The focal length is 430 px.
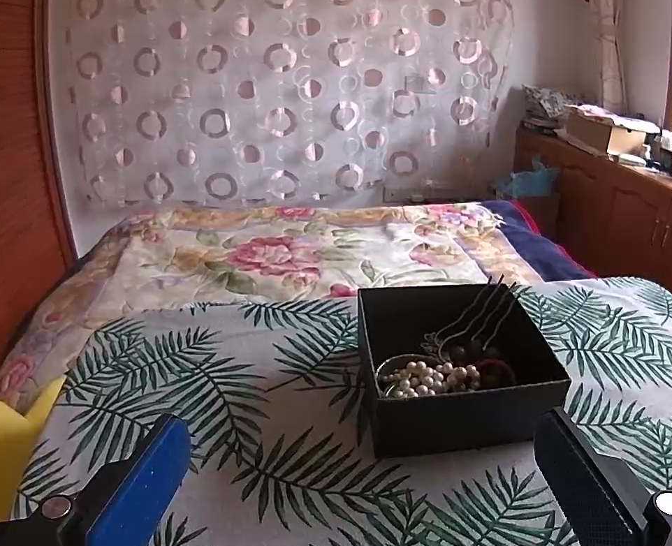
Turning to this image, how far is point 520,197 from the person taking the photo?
181.7cm

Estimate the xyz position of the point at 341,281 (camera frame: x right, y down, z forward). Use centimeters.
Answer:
(1.3, 2.1, 105.2)

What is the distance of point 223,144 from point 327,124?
0.516 meters

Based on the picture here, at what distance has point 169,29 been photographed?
1699 mm

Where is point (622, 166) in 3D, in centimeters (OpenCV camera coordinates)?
(113.2, -44.4, 140.7)

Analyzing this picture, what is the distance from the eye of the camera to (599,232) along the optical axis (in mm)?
1583

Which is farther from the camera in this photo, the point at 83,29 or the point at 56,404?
the point at 83,29

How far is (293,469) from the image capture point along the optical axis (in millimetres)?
253

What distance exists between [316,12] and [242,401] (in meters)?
1.979

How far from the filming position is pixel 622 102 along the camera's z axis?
1711 millimetres

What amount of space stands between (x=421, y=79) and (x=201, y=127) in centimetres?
110.5

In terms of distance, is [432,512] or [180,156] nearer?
[432,512]

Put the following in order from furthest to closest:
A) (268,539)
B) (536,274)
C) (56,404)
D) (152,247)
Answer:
(152,247), (536,274), (56,404), (268,539)

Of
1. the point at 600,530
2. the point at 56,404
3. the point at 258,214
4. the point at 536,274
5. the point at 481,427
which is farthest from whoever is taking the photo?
the point at 258,214

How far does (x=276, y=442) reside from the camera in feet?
0.899

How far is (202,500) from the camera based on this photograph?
229 millimetres

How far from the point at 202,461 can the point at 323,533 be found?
0.096m

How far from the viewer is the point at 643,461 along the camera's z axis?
0.753 feet

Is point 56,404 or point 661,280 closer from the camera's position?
point 56,404

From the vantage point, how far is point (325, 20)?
1797 millimetres

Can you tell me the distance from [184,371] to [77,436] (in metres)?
0.108

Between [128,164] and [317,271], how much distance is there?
143.0cm

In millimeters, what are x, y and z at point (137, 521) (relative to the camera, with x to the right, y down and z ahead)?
(-45, 54, 77)
